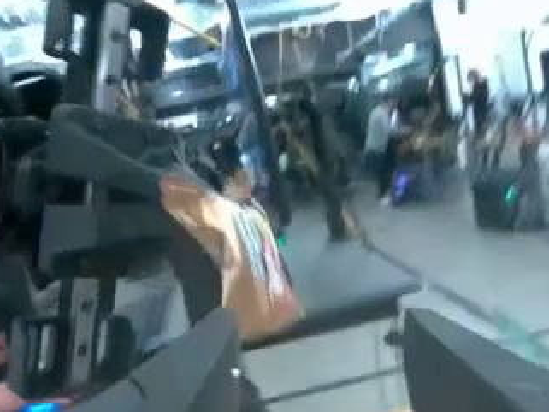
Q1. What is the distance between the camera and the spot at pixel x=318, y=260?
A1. 1.27 m

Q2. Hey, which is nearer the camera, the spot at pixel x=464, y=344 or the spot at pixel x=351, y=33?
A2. the spot at pixel x=464, y=344

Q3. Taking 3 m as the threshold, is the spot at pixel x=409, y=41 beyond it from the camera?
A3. yes

